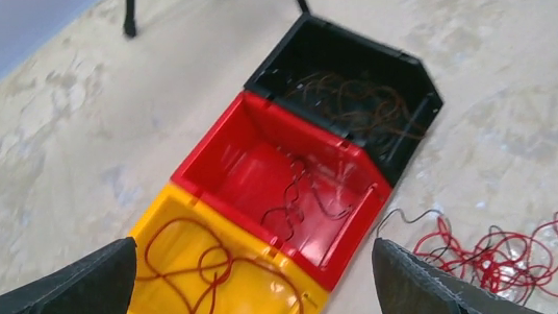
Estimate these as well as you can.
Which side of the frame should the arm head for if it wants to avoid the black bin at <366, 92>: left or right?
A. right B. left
B
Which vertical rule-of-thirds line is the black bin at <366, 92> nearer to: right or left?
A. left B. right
B
